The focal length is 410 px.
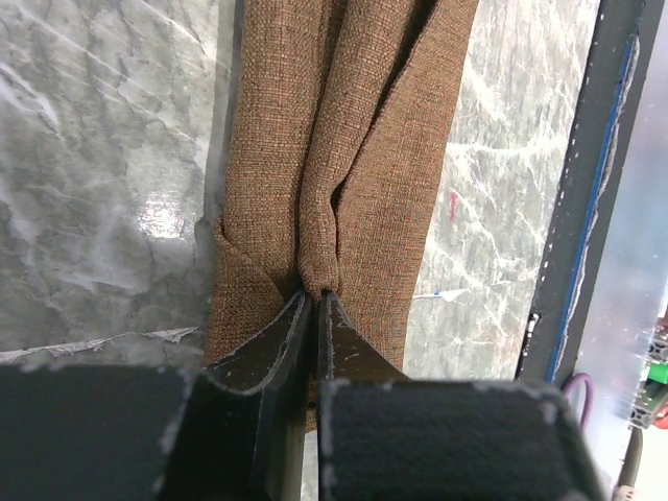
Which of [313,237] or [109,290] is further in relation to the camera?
[313,237]

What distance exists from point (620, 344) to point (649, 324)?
160 millimetres

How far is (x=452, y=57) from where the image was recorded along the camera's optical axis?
15.1cm

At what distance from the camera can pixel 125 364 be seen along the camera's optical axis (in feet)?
0.391

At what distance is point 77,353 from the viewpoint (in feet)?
0.361

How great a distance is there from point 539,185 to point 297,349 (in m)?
0.239

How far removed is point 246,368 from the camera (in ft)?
0.259

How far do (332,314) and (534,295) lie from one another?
245mm

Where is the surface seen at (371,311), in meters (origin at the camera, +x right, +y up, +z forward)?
(0.015, -0.023, 0.158)

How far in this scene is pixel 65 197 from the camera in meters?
0.101

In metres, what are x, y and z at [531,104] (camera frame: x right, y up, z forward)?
(0.118, 0.088, 0.241)

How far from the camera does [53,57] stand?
3.67 inches

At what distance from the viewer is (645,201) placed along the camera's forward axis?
44.2 cm

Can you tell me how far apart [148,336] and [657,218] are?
593 mm

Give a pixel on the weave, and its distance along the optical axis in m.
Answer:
(356, 157), 0.137 m

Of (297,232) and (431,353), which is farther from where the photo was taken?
(431,353)

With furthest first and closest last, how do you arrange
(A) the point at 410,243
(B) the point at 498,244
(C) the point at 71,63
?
(B) the point at 498,244 → (A) the point at 410,243 → (C) the point at 71,63

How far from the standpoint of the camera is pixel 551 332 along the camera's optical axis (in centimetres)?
34.4
